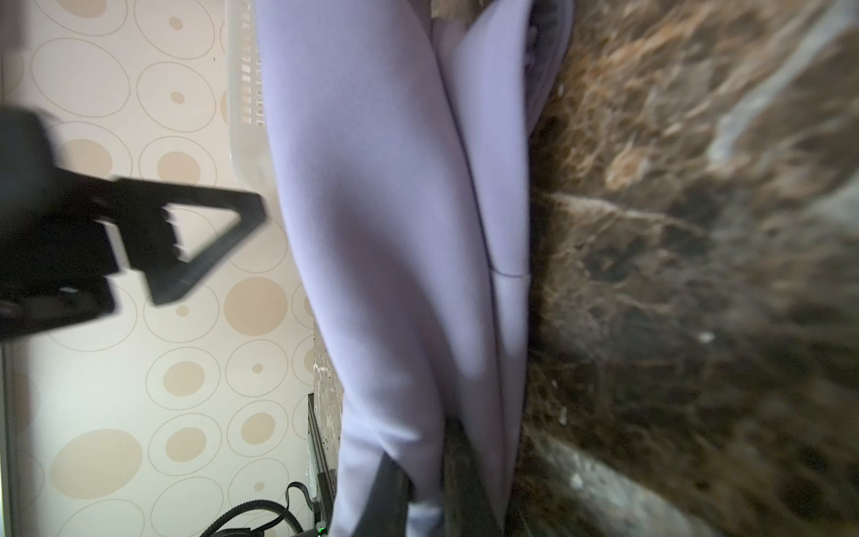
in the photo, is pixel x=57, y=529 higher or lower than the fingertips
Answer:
Pixel x=57, y=529 is lower in the photo.
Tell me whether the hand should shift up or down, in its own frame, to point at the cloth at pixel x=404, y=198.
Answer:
In the end effector's frame, pointing straight at the cloth at pixel x=404, y=198 requires the gripper to move up.
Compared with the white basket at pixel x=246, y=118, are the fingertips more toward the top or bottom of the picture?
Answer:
The fingertips are closer to the bottom edge than the white basket at pixel x=246, y=118.
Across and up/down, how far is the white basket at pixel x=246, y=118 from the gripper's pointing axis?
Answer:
It's 205 mm left and 77 mm up in the gripper's frame.
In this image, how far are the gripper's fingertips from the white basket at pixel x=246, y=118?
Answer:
375 mm.
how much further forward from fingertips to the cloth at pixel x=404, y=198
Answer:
Something like 7 mm.
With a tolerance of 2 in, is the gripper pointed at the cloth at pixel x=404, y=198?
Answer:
no
